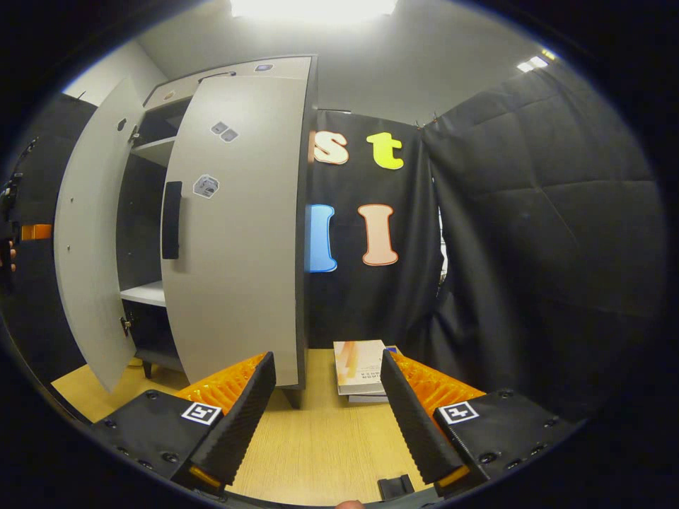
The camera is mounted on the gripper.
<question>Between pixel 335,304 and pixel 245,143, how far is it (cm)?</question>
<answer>I'd say 73.1 cm.</answer>
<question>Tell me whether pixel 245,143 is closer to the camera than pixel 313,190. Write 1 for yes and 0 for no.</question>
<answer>1</answer>
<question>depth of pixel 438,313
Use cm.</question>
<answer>93.4 cm or so.</answer>
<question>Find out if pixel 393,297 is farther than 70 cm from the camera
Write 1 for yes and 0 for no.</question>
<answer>1</answer>
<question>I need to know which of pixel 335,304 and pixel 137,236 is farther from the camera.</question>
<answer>Pixel 335,304 is deeper.</answer>
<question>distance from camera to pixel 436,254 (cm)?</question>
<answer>It's 96.9 cm away.</answer>
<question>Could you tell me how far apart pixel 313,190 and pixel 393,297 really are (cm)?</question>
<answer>Around 61.9 cm.</answer>
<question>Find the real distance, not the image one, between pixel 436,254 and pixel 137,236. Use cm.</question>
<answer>Best guess: 114.1 cm.</answer>
